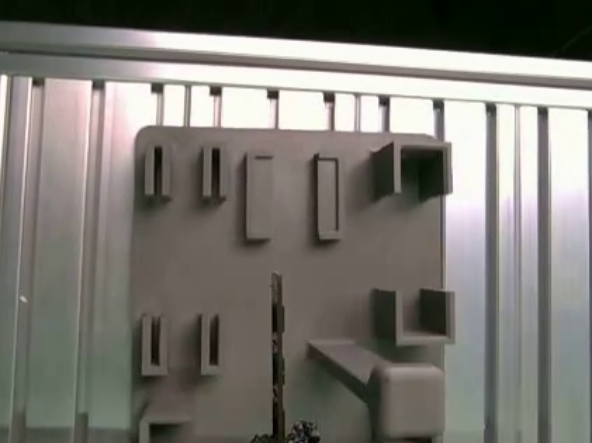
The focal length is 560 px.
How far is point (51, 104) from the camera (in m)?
0.369
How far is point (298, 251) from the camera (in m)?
0.371
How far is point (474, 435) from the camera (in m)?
0.381
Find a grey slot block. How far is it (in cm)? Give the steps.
Position in the image: (425, 321)
Opposite edges: (374, 317), (453, 317)
Size in pixels = 453 - 374 = 79 px
True size ≈ 4.9 cm
Distance = focal length · true size / size in pixels = 560 · 4.9 / 79 = 34.7 cm
